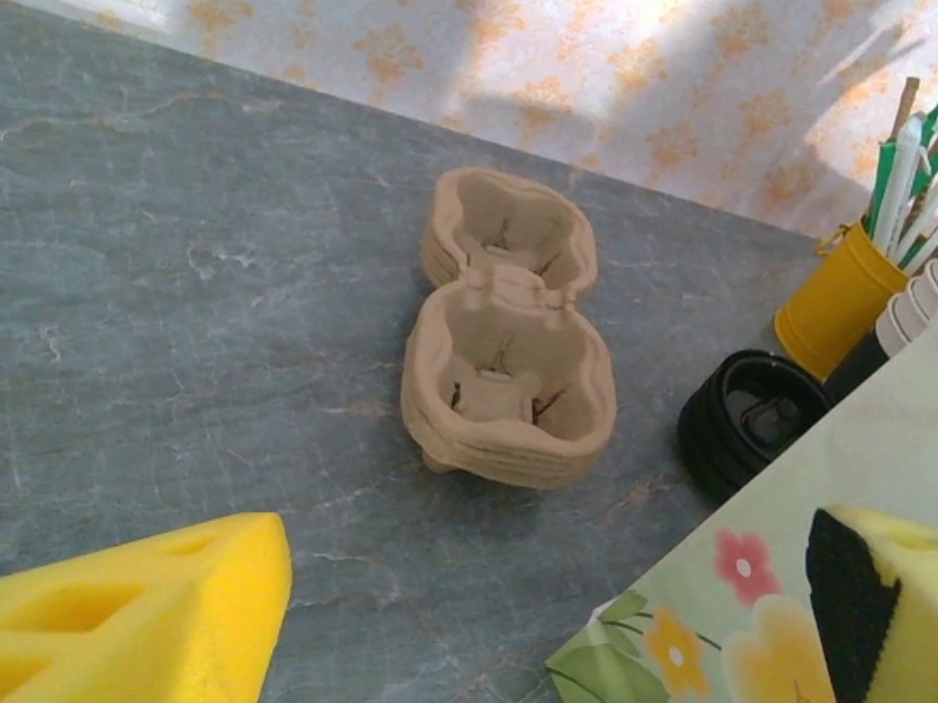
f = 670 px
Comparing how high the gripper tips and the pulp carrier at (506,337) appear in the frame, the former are lower.
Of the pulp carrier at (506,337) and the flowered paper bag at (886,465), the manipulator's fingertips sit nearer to the flowered paper bag.
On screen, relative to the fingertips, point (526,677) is lower.
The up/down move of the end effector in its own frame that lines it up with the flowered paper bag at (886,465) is 3.6 cm down.
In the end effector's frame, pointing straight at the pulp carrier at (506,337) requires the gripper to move down.
